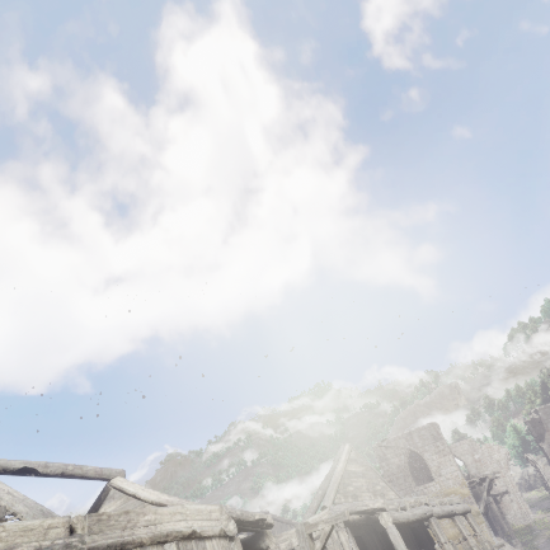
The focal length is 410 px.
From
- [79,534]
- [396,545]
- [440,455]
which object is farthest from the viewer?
[440,455]

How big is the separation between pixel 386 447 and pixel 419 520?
19.1 metres

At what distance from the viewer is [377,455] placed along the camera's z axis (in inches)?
1400

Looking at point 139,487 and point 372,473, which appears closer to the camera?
point 139,487

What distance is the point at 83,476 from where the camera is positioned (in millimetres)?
13811

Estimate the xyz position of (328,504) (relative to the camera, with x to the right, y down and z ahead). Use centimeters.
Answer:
(230, 992, 1715)

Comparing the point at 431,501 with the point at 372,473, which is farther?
the point at 372,473

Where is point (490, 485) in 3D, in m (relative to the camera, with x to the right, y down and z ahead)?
(18.35, 18.05, 33.96)

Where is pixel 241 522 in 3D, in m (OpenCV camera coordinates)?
(-0.98, 7.46, 11.97)

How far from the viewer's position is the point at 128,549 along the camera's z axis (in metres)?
8.79

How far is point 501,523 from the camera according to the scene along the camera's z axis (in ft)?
153

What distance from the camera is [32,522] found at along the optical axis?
765cm

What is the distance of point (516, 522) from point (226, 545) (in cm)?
5219

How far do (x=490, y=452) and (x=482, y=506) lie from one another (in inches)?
999

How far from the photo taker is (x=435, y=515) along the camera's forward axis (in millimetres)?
19038

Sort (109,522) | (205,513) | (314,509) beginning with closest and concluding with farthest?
(109,522) → (205,513) → (314,509)

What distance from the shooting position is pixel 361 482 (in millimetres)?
20545

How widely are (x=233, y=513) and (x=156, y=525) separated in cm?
280

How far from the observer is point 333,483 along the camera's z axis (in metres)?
18.5

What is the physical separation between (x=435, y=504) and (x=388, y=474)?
15915 mm

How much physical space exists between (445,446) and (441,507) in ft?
48.1

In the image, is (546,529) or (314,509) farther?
(546,529)

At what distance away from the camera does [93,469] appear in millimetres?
14141
